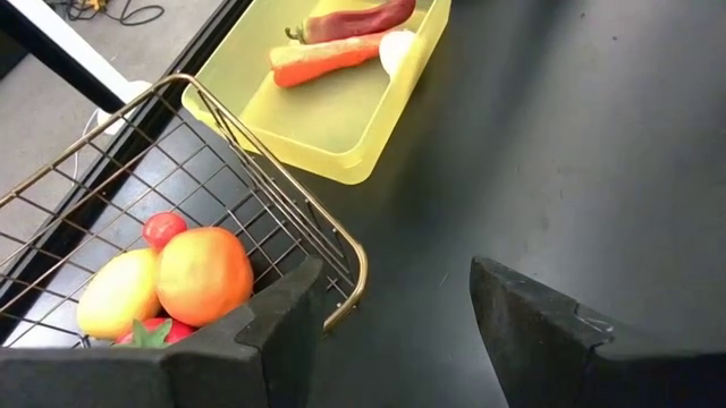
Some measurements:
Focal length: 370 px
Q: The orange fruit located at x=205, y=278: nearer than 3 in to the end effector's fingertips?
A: No
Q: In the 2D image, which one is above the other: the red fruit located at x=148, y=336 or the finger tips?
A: The finger tips
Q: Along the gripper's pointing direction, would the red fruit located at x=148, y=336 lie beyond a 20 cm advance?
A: No
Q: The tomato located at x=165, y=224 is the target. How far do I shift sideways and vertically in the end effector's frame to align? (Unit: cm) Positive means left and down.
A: (17.7, 6.1)
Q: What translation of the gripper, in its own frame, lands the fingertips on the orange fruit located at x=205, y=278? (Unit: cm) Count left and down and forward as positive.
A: (12.5, 8.2, 13.2)
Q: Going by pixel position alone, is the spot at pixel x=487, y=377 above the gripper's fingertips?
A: No
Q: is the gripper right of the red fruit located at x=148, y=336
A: Yes
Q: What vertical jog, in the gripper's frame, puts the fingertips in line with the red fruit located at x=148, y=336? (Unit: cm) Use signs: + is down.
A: 11.4
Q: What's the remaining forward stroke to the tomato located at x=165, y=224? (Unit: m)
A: 0.181
